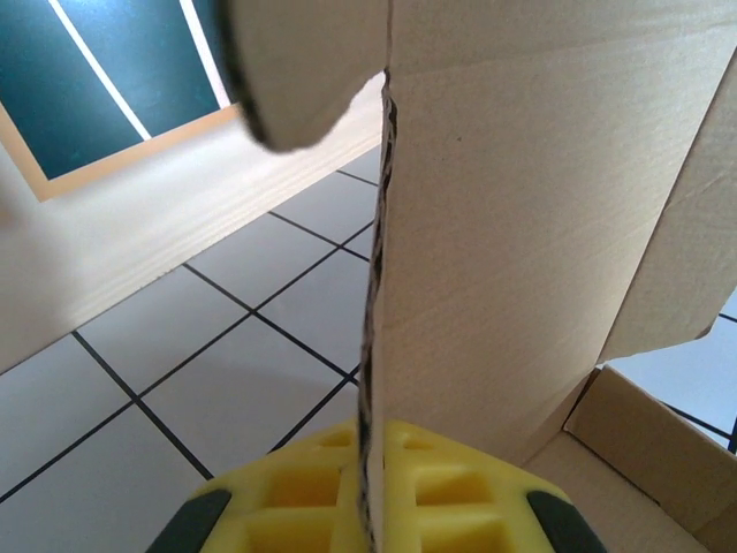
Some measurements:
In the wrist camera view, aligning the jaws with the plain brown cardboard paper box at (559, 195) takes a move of 4.5 centimeters to the right and 4.1 centimeters up.
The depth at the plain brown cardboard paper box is 11.0 centimeters.
